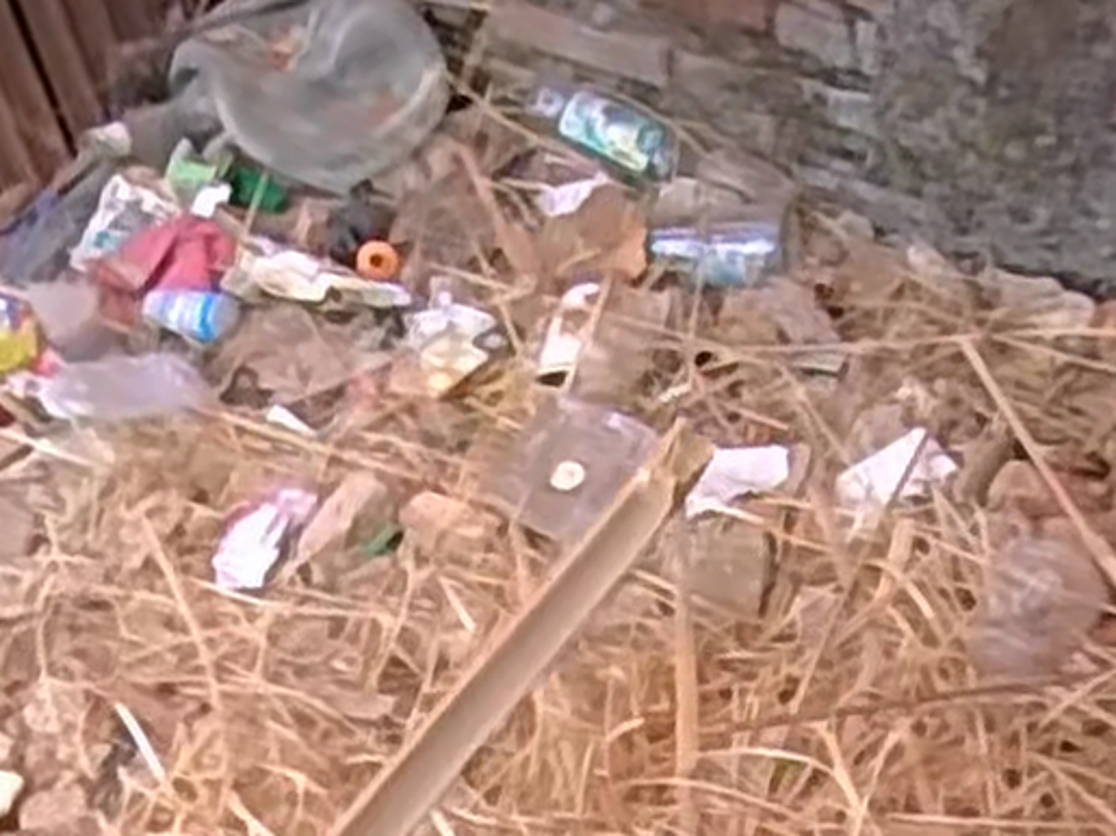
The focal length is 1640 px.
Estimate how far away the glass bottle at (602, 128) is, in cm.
148.9
